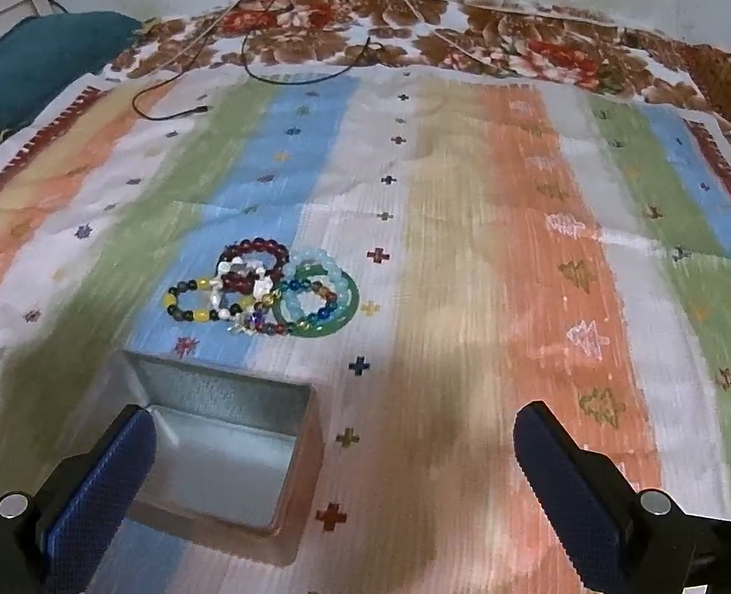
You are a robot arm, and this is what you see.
Prompt: From the camera, how far is the spot at (208, 88)?
A: 0.35m
B: 2.76m
C: 0.69m
D: 1.38m
Response: C

Prompt: Distance of the spot at (311, 98) from the lens?
A: 2.04m
B: 1.14m
C: 0.64m
D: 3.63m
Response: C

Prompt: Distance of the spot at (435, 438) from the lens?
A: 0.55m
B: 0.29m
C: 1.03m
Response: B

Prompt: Of the spot at (413, 462) and the spot at (218, 142), which is a longer way from the camera?
A: the spot at (218, 142)
B: the spot at (413, 462)
Response: A

Prompt: What's the distance to the spot at (138, 119) from the camera position?
A: 0.63m
B: 0.29m
C: 0.06m
D: 0.14m
Response: A

Prompt: i need the depth for the spot at (369, 125)
A: 0.33m
B: 0.58m
C: 1.03m
Response: B

